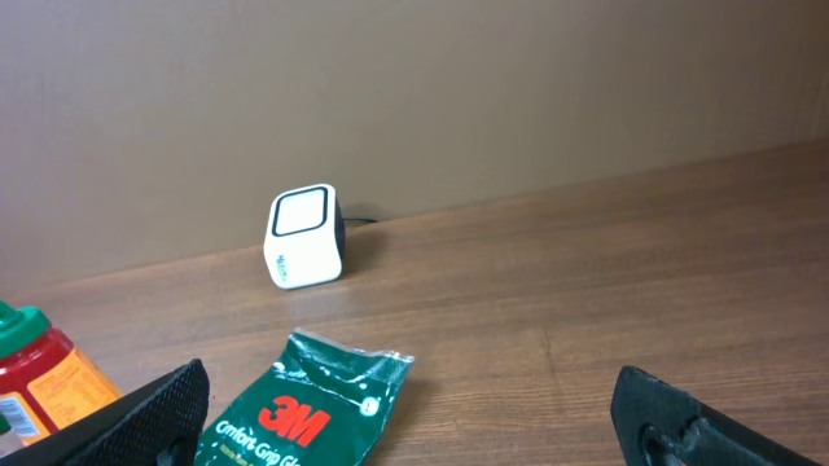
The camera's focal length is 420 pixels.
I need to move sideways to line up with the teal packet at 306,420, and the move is 7.8 cm left.
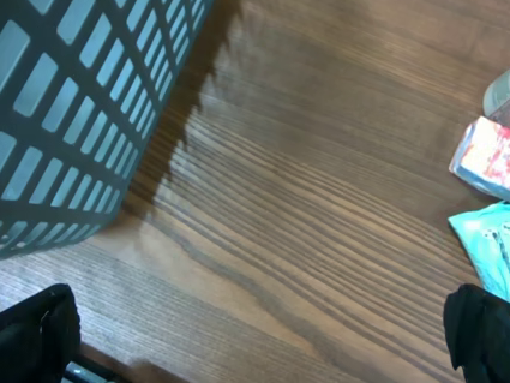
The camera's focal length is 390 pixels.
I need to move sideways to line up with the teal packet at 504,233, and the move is 20.2 cm right.
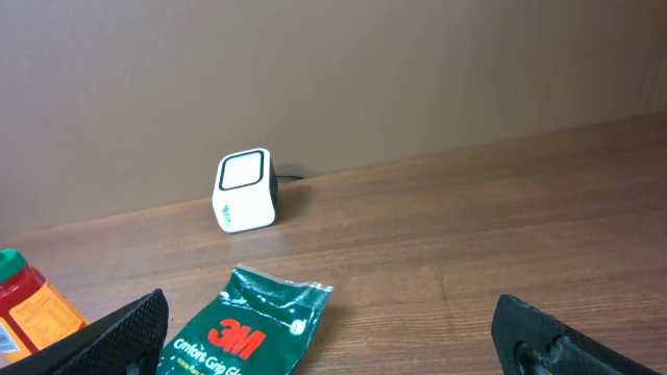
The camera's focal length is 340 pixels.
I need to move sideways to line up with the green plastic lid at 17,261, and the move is 22.3 cm left.
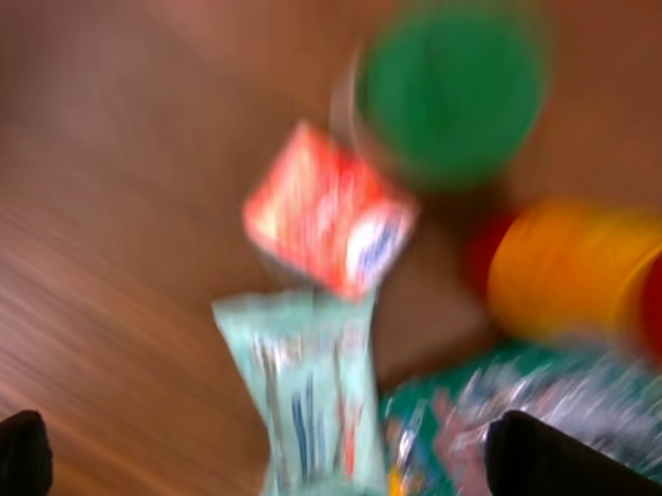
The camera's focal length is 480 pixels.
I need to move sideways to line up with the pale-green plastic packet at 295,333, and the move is 1.0 cm right.
